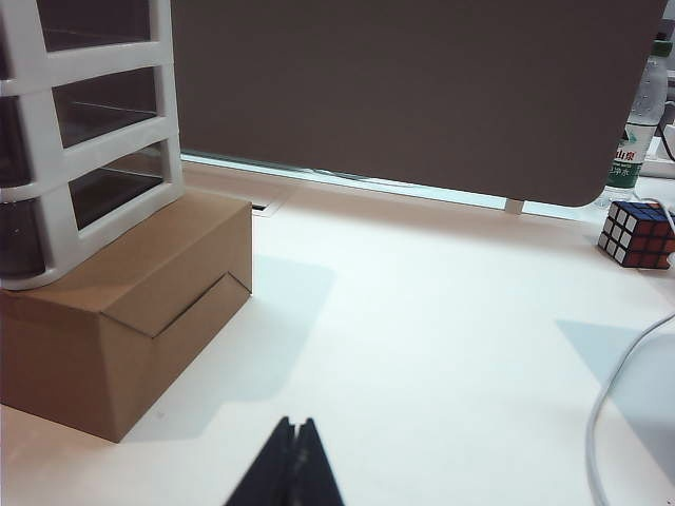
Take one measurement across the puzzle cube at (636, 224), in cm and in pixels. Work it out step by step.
True size ≈ 7.7 cm
Opposite edges: (635, 267), (637, 202)
Apparent size = √((637 - 635)² + (267 - 202)²) = 65 px
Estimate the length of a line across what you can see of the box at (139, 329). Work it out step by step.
True size ≈ 10.0 cm
Opposite edges: (99, 253), (169, 386)
Apparent size = √((169 - 99)² + (386 - 253)²) = 150 px
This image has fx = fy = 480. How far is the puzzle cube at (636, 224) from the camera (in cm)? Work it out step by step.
Depth = focal length × true size / apparent size = 480 × 7.7 / 65 = 56.9 cm
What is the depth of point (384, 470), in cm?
28.1
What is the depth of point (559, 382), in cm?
36.5
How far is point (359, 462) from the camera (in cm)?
28.4
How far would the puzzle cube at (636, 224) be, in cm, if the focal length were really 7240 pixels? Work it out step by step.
Depth = focal length × true size / apparent size = 7240 × 7.7 / 65 = 857.7 cm
